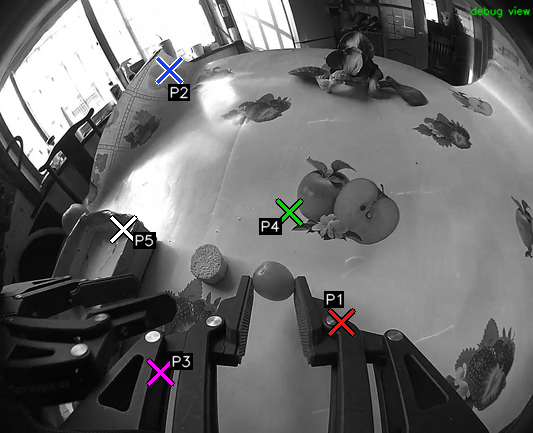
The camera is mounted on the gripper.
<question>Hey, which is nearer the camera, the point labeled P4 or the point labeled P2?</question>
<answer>the point labeled P4</answer>
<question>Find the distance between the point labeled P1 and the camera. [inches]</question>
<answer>3.0 in</answer>
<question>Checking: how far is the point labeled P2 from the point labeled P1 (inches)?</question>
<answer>20.6 in</answer>
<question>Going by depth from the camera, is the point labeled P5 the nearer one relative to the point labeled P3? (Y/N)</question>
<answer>N</answer>
